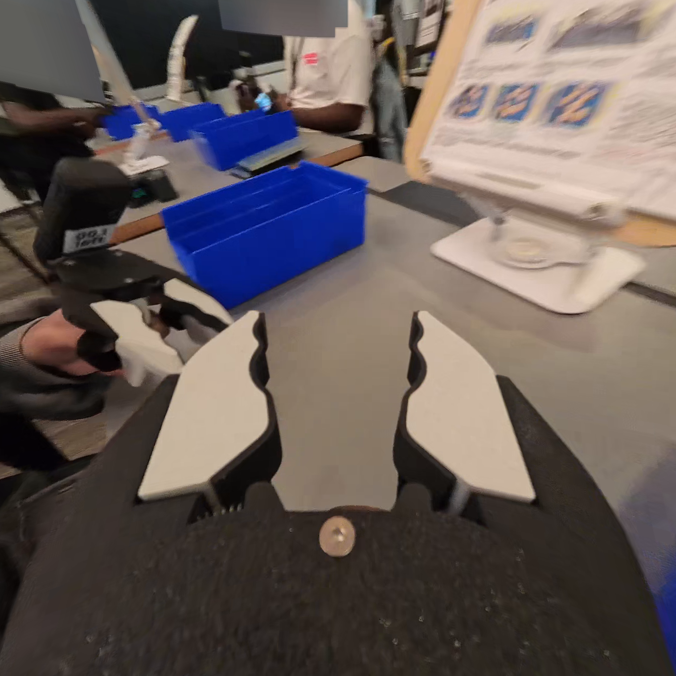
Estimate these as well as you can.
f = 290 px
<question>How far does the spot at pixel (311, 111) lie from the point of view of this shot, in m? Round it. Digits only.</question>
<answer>1.12</answer>
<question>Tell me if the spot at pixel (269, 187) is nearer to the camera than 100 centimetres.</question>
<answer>Yep.</answer>
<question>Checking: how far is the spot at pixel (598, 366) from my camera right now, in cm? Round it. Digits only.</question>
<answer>28</answer>
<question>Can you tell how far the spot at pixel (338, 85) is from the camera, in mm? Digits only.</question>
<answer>1086</answer>
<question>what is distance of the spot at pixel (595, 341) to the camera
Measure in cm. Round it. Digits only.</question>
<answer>30</answer>
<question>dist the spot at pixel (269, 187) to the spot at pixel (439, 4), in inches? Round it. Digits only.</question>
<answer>35</answer>
